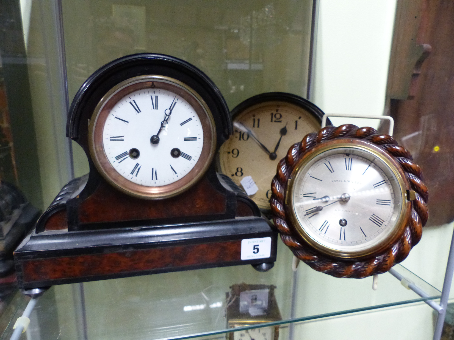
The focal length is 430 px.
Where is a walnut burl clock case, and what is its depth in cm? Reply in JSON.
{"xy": [143, 182], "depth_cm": 45.0}
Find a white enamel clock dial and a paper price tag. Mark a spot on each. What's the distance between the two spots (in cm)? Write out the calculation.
White enamel clock dial: pixel (152, 137), depth ~ 44.1 cm
Paper price tag: pixel (255, 248), depth ~ 48.0 cm
Gap across the image ~ 16.5 cm
Depth gap = 48.0 - 44.1 = 3.9 cm
Distance = sqrt(gap across the image**2 + depth gap**2) = sqrt(16.5**2 + 3.9**2) = 17.0 cm
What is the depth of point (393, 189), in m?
0.45
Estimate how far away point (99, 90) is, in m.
0.43
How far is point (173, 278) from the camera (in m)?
0.54
